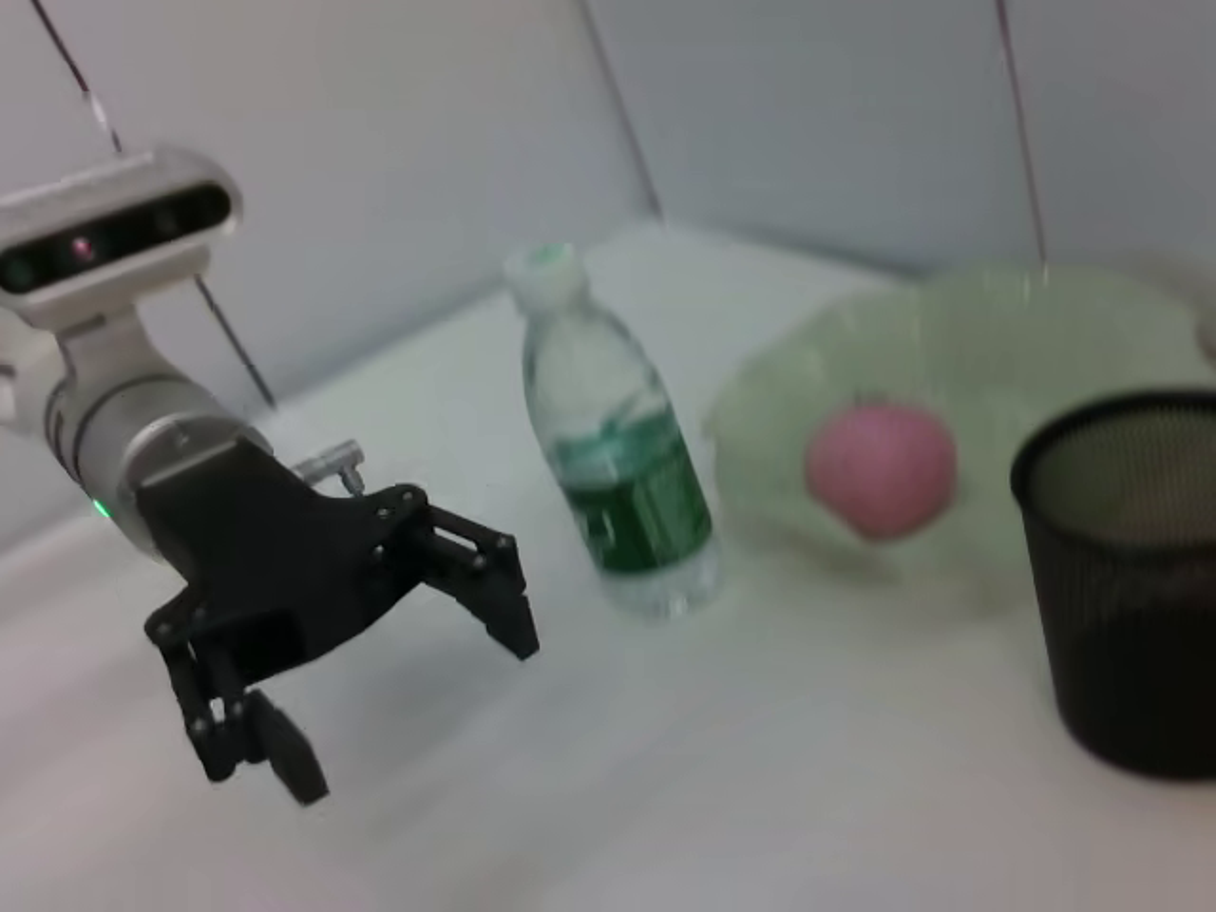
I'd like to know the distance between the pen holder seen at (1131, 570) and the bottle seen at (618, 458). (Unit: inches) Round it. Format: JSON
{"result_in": 8}
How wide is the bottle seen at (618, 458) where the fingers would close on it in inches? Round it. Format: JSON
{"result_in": 2}
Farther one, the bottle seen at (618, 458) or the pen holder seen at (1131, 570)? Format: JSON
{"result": "bottle"}
